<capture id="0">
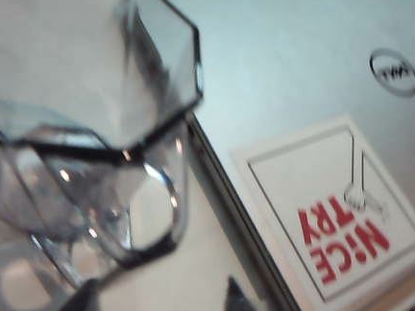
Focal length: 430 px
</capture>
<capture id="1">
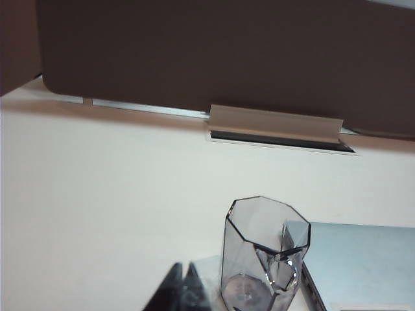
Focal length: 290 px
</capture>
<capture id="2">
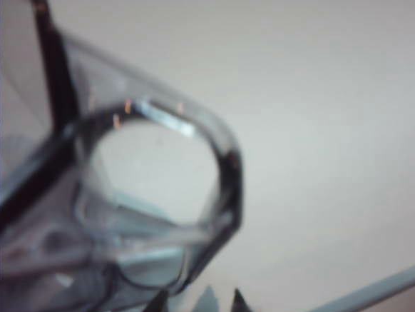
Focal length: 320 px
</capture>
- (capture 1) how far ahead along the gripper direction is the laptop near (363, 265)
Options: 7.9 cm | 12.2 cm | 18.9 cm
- 18.9 cm
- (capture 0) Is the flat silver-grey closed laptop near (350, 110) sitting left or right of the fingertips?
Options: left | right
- right
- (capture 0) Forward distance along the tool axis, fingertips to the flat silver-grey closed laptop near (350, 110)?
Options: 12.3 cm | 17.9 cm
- 17.9 cm
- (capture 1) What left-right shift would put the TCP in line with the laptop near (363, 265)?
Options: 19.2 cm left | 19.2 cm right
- 19.2 cm right
